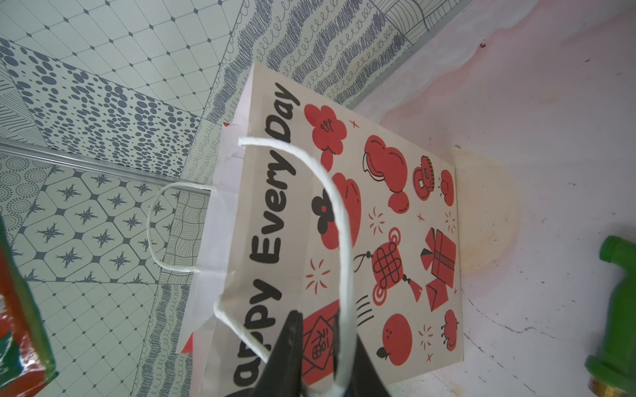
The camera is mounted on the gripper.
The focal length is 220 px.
Exercise: find the lateral displacement from the fingertips to the bag at [394, 182].
7.3 cm to the right
on the wrist cam picture how far up or down is the bag at [394, 182] from where the fingers aim
0.3 cm up
how far forward along the gripper's pointing direction is the bag at [394, 182] relative to the finger tips
13.1 cm
